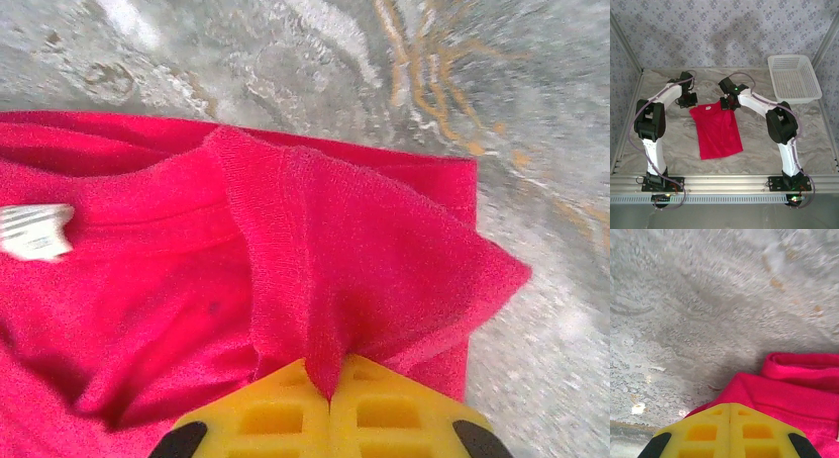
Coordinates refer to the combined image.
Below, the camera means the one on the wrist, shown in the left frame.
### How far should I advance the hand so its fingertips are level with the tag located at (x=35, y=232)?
The along-axis distance from the fingertips to the tag located at (x=35, y=232) works out to 0.044 m.

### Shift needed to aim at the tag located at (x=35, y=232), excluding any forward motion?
The gripper is lined up with the tag located at (x=35, y=232) once it moves 0.094 m left and 0.017 m up.

